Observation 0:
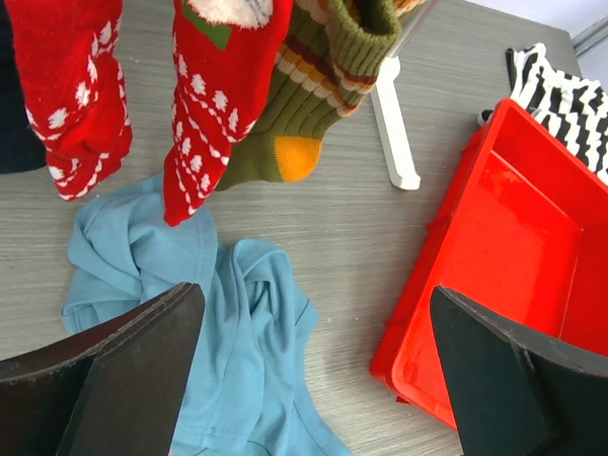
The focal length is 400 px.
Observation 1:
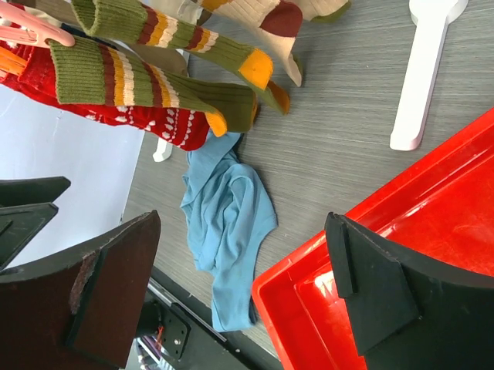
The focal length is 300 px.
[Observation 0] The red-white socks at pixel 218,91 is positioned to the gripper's left.
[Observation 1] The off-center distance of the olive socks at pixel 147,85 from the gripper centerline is 4.1 inches to the left.
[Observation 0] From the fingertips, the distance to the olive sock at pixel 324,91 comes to 6.3 inches.
